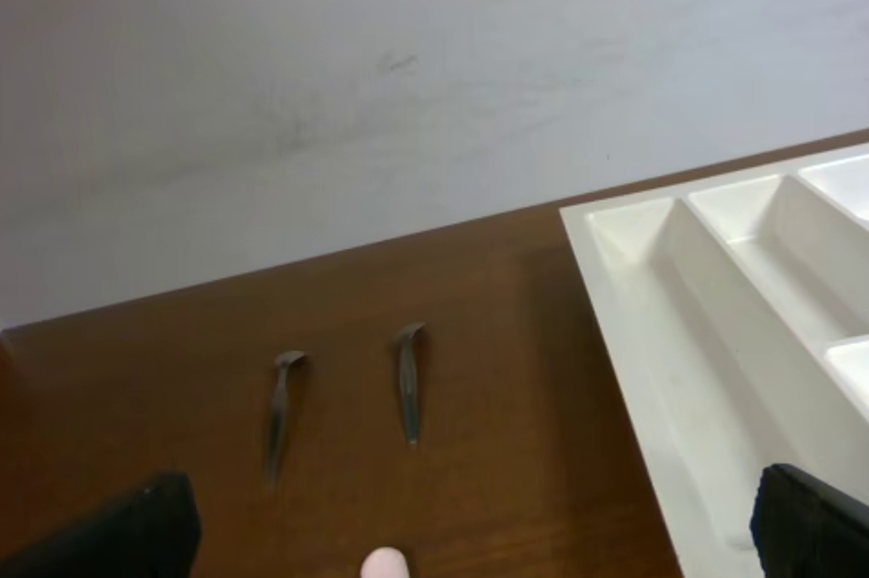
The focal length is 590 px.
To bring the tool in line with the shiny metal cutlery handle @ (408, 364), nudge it left.
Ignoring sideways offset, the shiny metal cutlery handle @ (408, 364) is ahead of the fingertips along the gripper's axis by 28.8 cm.
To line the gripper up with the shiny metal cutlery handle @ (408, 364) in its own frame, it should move 5.2 cm left and 16.3 cm down.
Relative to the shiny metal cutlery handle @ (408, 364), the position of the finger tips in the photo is lower.
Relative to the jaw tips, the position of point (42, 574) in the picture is lower.
